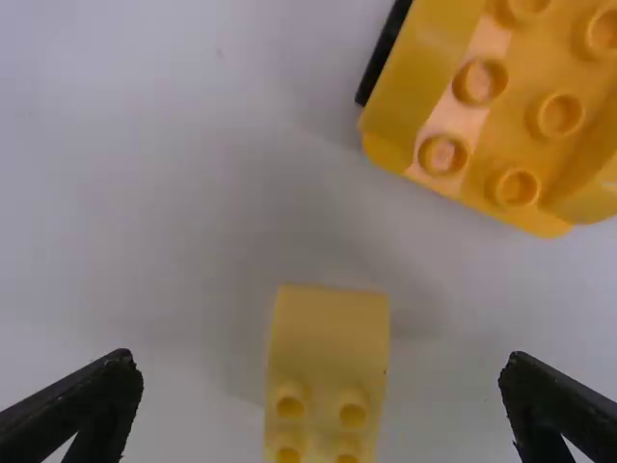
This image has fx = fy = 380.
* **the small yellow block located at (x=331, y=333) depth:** 4 inches.
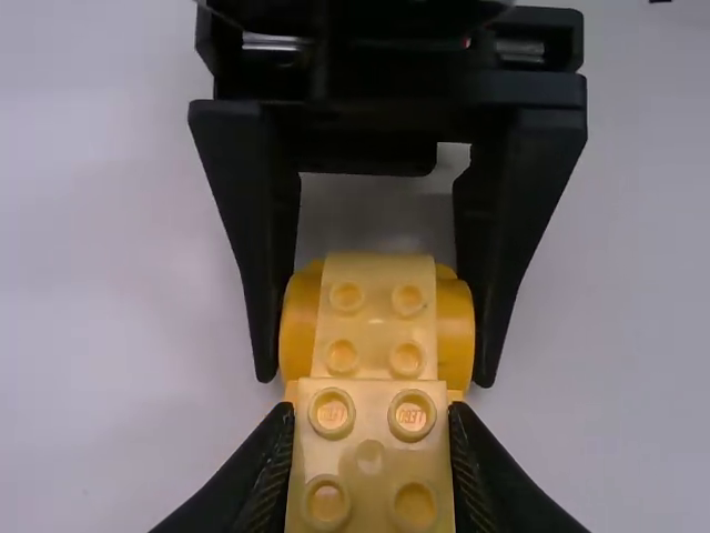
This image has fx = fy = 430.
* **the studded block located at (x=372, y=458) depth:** 3 inches.
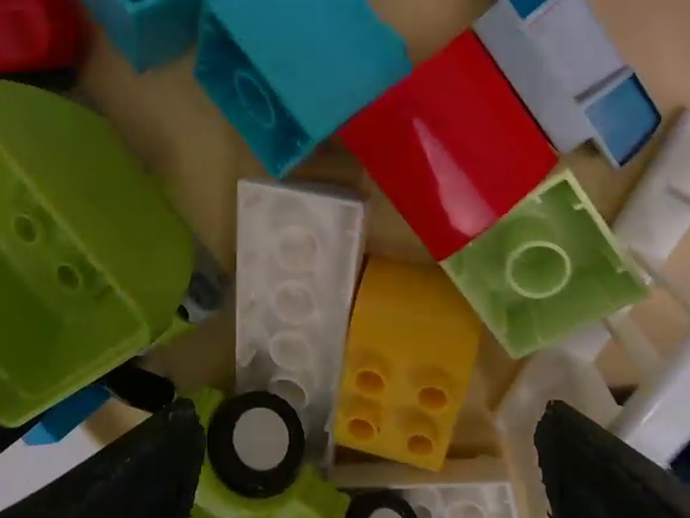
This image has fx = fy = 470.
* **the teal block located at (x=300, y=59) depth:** 3 inches.
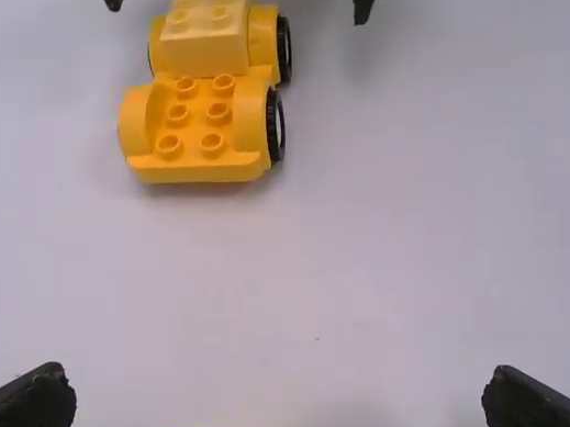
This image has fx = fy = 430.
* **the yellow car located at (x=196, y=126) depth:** 6 inches.
